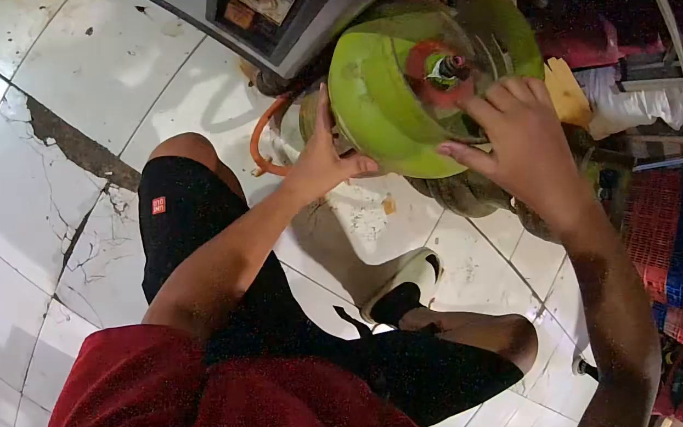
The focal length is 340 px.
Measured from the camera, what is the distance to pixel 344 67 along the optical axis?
386 mm

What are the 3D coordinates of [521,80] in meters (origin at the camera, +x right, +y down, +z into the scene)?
(0.189, -0.133, 0.291)

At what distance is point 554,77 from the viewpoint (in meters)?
0.926

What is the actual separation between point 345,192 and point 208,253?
50.9cm

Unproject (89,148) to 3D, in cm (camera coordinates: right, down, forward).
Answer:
(-56.4, -15.4, 60.2)

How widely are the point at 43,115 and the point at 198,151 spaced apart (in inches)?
20.20

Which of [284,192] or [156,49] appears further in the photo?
[156,49]

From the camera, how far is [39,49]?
0.505m

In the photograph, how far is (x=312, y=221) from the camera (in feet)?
2.700

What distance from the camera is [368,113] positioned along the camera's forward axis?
0.395 metres

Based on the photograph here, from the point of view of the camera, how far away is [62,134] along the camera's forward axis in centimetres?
57.1

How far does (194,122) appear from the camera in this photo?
68.5 centimetres

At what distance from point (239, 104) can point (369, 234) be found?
1.508 ft

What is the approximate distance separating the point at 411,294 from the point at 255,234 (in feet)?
1.922

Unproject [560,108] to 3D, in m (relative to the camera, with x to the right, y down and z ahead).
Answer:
(0.793, -0.365, 0.976)

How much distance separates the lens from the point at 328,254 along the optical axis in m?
0.854

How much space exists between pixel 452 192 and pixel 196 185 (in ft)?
1.965

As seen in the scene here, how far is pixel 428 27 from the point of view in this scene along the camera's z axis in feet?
1.197

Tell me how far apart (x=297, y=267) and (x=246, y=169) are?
0.873ft
